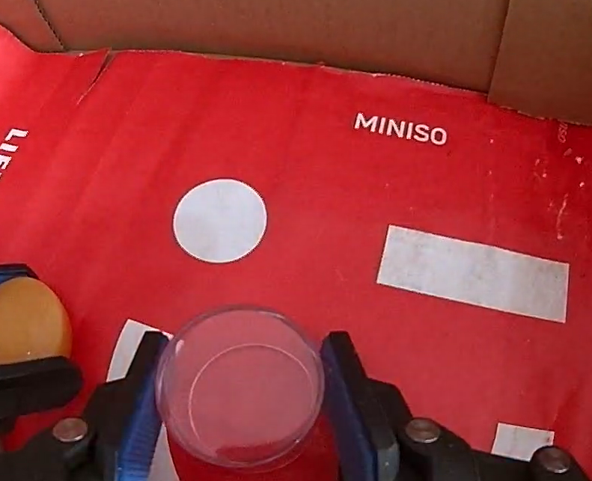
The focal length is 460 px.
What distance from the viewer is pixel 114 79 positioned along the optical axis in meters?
0.189

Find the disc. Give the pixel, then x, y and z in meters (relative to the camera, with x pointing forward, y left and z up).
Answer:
[18,322], at (0.119, 0.083, -0.025)

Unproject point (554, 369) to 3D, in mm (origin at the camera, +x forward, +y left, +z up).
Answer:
(121, -80, -39)

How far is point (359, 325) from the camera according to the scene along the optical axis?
0.135 metres

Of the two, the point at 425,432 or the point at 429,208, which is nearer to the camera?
the point at 425,432

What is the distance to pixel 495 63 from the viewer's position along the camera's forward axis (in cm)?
14.6

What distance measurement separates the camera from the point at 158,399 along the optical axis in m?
0.095

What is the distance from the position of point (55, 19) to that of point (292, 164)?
148 mm

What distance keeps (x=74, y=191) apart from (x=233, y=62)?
0.283 feet

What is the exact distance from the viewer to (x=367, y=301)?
0.138 meters

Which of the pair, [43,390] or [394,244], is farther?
[394,244]

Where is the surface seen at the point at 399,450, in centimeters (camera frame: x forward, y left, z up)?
(7.7, -2.0, -3.8)

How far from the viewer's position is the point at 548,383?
0.392 ft

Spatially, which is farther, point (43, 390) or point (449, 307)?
point (449, 307)

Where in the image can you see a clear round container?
(242, 384)

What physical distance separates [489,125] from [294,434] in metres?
0.131

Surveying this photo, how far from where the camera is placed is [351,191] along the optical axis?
154 mm

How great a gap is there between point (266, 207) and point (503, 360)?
0.300 feet

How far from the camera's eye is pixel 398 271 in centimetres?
14.1
